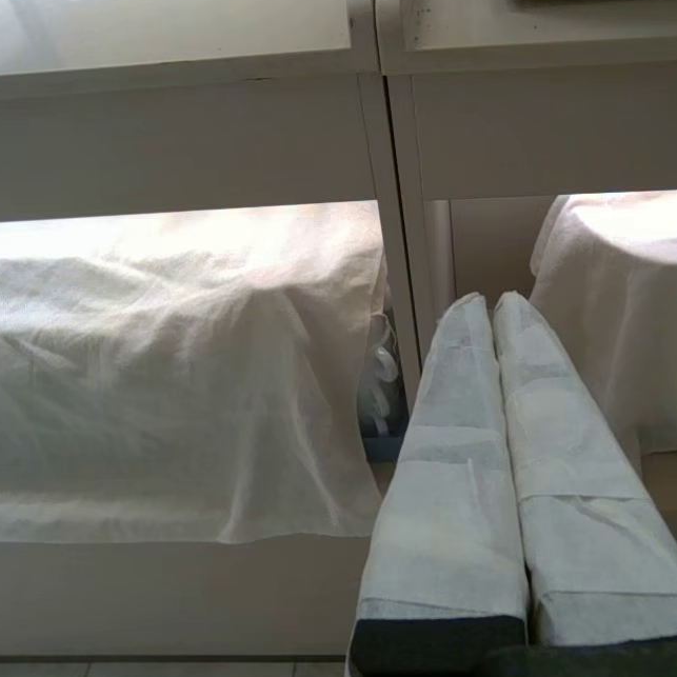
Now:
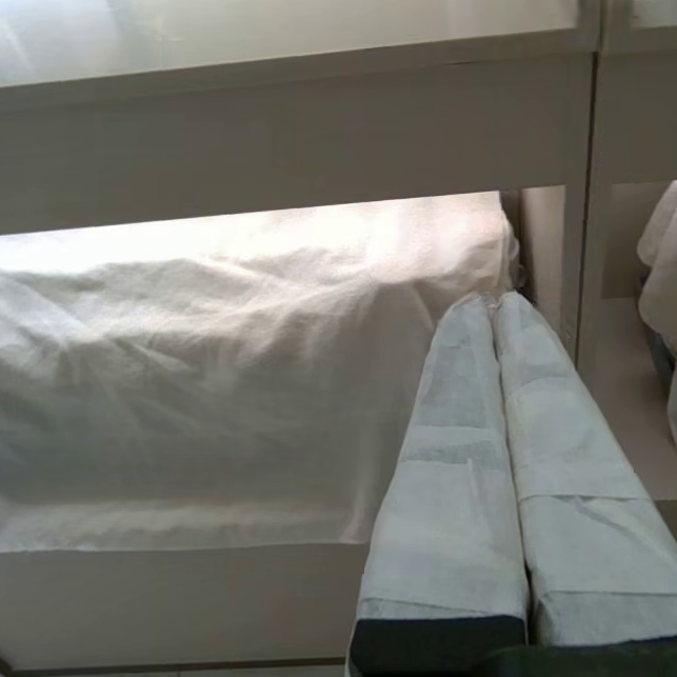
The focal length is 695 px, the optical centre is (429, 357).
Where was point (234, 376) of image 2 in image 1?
[114, 374]
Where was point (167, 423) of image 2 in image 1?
[52, 418]
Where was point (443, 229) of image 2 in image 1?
[329, 236]
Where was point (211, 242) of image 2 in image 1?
[107, 242]
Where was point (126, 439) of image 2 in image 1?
[14, 433]
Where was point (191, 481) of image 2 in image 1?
[76, 476]
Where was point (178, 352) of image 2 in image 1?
[61, 349]
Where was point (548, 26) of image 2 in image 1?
[328, 46]
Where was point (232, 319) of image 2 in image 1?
[114, 319]
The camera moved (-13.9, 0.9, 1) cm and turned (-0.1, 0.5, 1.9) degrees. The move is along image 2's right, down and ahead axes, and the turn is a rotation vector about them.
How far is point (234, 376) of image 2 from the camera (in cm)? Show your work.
In image 1: (114, 374)
Lens distortion: small
With the camera's turn undone = (114, 374) rotated by (0.1, -0.5, -1.9) degrees = (107, 383)
Shift in x = 107 - 234 = -127 px
Pixels from centre = 107 - 429 = -322 px
Depth = (focal length * move right - pixels from centre * move ahead) / shift = (695 * (-13.9) - (-322) * 1) / (-127) = (-9660.5 - (-322)) / (-127) = -9338.5 / (-127) = 73.5 cm
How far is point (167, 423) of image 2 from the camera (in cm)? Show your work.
In image 1: (52, 418)
Lens distortion: small
With the camera's turn undone = (52, 418) rotated by (0.1, -0.5, -1.9) degrees = (46, 430)
Shift in x = 46 - 167 = -121 px
Pixels from centre = 46 - 429 = -383 px
Depth = (focal length * move right - pixels from centre * move ahead) / shift = (695 * (-13.9) - (-383) * 1) / (-121) = (-9660.5 - (-383)) / (-121) = -9277.5 / (-121) = 76.7 cm
